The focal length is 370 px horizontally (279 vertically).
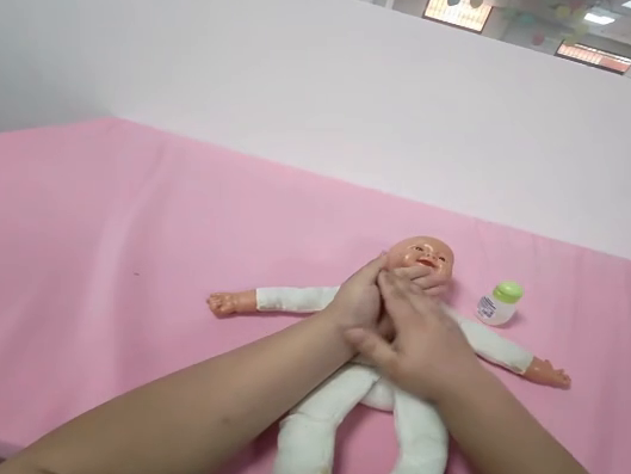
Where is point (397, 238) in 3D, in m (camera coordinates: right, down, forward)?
(0.170, 0.004, 0.747)

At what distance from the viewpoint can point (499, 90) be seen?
0.71 meters

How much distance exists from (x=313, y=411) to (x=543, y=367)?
0.33 m

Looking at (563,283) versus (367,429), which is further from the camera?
(563,283)

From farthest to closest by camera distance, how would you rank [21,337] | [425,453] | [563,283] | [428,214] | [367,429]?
1. [428,214]
2. [563,283]
3. [21,337]
4. [367,429]
5. [425,453]

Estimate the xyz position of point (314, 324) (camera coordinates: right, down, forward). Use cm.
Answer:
(0.3, 11.2, 37.8)

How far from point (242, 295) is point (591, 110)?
31.87 inches

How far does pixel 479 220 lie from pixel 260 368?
75.4 centimetres

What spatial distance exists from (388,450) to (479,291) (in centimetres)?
37.3

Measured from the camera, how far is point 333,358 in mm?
375

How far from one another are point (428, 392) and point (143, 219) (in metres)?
0.56

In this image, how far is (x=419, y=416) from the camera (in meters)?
0.34

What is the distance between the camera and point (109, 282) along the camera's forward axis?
55.7 cm

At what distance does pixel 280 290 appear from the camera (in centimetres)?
52.8

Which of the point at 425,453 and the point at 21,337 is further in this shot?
the point at 21,337

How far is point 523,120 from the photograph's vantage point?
71.8cm

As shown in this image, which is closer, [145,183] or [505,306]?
[505,306]

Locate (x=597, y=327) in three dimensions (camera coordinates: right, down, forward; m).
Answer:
(0.497, 0.216, 0.564)

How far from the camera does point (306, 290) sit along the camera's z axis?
1.758 ft

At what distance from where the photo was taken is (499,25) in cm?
643.3

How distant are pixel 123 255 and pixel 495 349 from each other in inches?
21.48

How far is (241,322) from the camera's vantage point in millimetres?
516

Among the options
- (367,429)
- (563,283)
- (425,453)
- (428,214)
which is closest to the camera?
(425,453)
